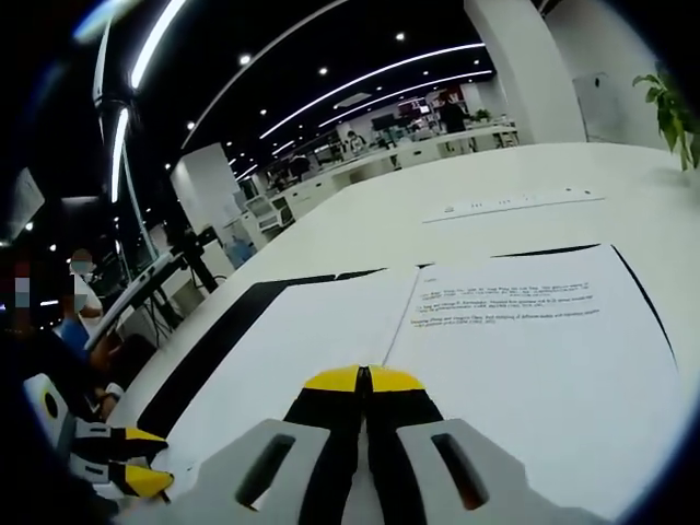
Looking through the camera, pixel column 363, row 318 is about 7 inches away.
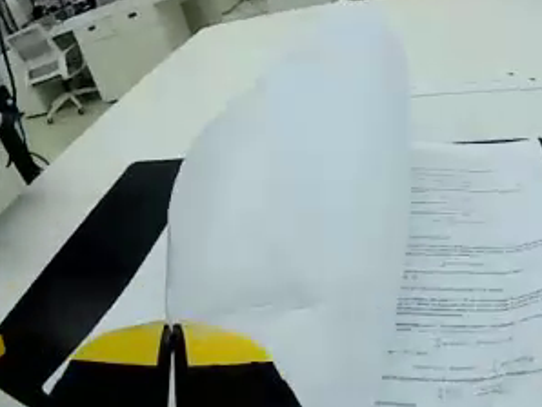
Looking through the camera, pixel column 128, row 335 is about 4 inches away.
